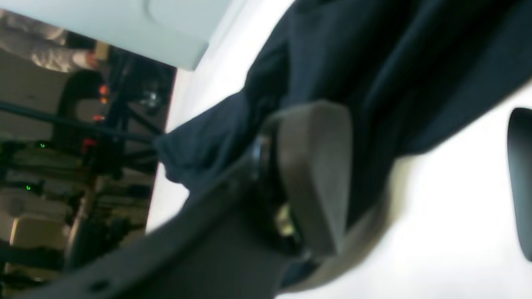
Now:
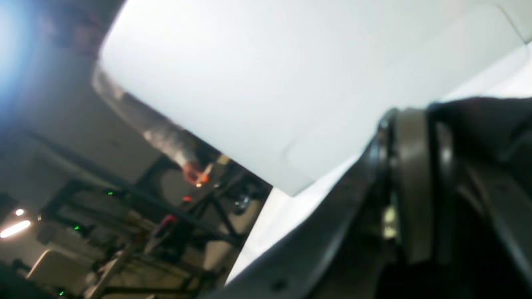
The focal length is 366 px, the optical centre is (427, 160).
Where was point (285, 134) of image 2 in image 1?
out of view
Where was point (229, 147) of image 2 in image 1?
[77, 22]
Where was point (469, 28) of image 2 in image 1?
out of view
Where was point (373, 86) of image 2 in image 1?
out of view
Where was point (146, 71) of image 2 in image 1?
out of view
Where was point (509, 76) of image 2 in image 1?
out of view
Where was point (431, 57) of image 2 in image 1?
out of view
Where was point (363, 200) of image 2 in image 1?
on the gripper
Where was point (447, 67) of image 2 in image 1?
out of view
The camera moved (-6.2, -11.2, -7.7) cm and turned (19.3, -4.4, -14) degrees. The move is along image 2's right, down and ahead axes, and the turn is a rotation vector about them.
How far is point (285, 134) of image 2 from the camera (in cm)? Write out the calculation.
Same point in image 1: out of view, so can't triangulate
Depth ≈ 74.2 cm
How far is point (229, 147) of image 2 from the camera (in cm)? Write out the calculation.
Same point in image 1: (77, 22)
Lens distortion: too large to triangulate
Depth ≈ 77.6 cm
